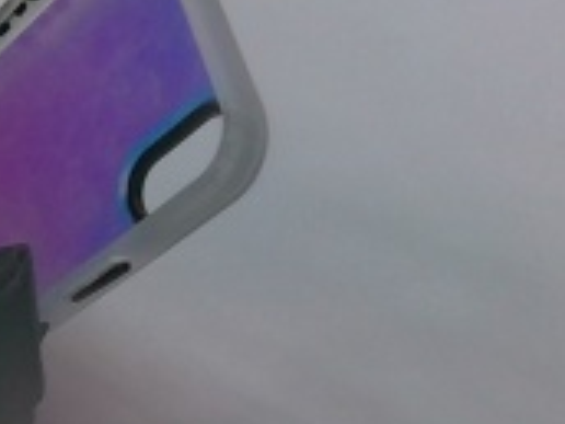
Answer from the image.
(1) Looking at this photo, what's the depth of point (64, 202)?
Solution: 5.8in
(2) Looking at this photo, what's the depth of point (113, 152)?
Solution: 5.6in
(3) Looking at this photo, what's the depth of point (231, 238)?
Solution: 10.4in
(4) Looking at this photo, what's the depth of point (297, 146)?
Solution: 11.6in
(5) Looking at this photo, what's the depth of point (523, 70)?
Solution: 12.5in
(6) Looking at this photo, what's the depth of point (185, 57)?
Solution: 5.3in
